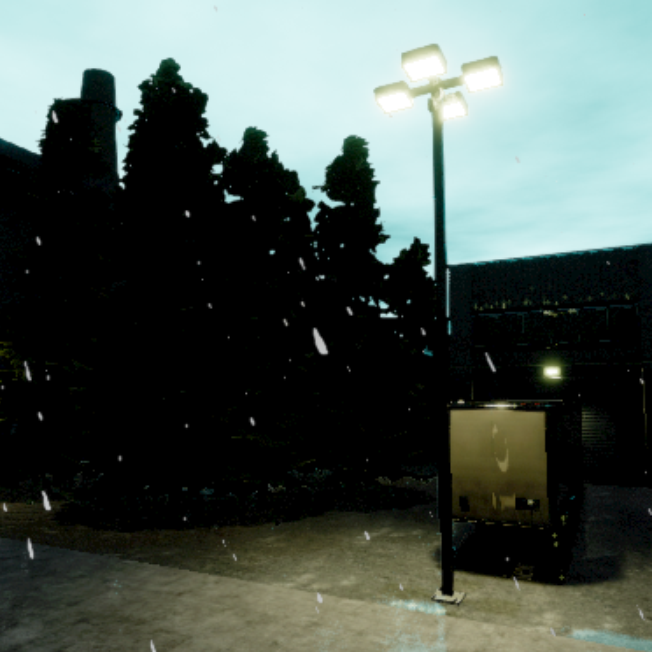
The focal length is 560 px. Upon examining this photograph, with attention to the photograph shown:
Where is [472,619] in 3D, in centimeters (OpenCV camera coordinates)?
(244, 493, 926)

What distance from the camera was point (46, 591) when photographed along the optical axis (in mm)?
10020

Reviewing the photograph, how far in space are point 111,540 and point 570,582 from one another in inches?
431

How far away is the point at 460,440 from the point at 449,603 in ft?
11.0

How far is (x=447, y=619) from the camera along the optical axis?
884cm

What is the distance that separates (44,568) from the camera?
1138 cm

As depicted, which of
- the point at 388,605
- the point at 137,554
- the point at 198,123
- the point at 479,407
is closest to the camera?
the point at 388,605

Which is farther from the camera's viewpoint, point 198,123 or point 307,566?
point 198,123

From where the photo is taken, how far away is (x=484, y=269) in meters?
27.3

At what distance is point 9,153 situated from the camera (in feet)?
88.3

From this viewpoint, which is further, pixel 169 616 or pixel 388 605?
pixel 388 605

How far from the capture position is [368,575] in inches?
454

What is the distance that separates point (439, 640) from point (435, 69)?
9760 mm

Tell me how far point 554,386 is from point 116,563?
20397mm

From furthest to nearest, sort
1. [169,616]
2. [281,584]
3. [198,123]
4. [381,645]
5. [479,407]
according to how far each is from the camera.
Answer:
1. [198,123]
2. [479,407]
3. [281,584]
4. [169,616]
5. [381,645]

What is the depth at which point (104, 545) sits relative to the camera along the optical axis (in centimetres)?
1375

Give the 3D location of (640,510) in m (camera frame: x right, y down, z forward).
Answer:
(10.27, 6.08, 18.36)

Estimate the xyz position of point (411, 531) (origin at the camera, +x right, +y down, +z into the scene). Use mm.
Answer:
(2339, 5724, 15359)

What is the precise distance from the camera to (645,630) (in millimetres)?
8887

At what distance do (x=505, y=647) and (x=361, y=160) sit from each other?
18238 millimetres

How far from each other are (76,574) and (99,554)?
4.61 feet

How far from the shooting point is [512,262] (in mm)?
26750

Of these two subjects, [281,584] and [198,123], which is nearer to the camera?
[281,584]
